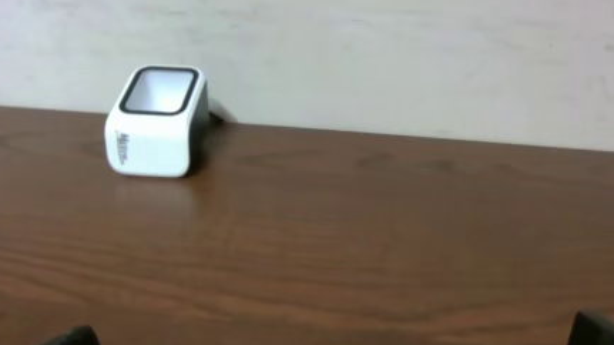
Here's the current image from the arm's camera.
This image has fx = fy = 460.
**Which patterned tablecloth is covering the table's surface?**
None; the tabletop is bare.

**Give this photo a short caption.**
A lone white device rests on a brown wooden surface against a pale wall.

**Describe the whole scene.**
A white, box-like device with a dark-rimmed panel sits on a brown wood-grain surface, towards the left and near the back. A pale wall runs behind it, and most of the surface is empty. Dark tips, probably of the gripper, show at the two lower corners.

**Measure the white scanner at column 155, row 120 to the spot at pixel column 113, row 22, straight line. Tell me briefly.**
roughly 19.6 cm

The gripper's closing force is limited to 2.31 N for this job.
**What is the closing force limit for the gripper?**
2.31 N

